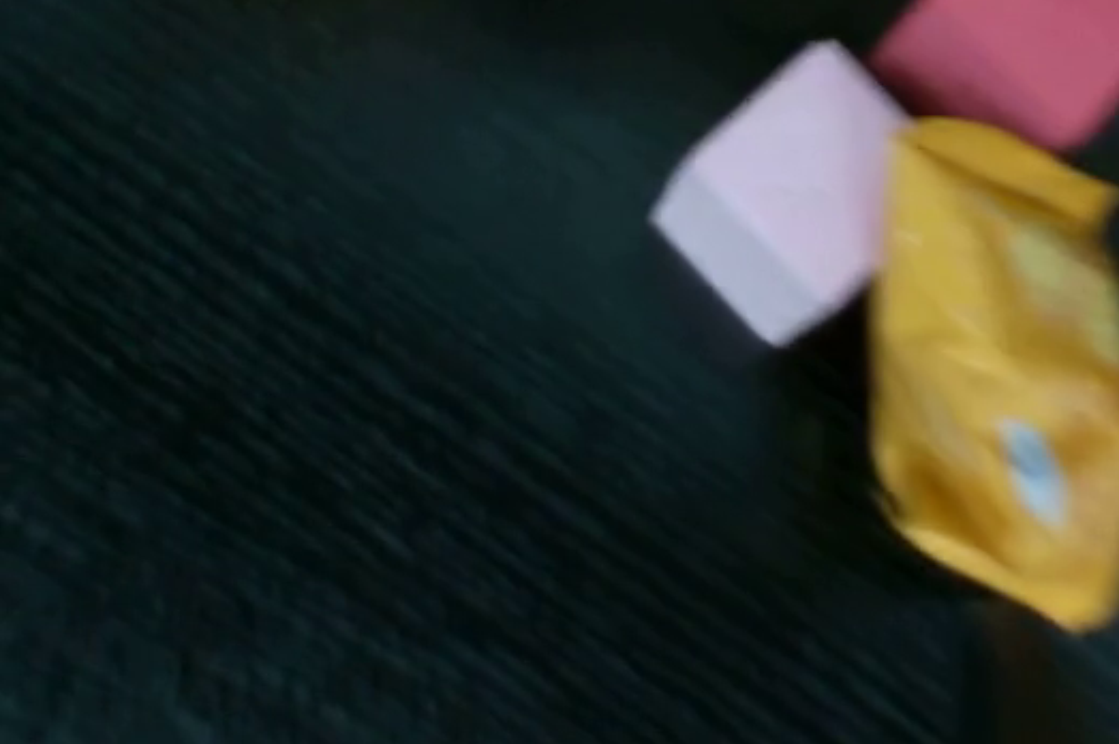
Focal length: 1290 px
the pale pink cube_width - 4.8 centimeters.
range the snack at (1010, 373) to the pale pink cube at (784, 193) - 5.0 centimeters.
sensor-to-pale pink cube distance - 22.9 centimeters.
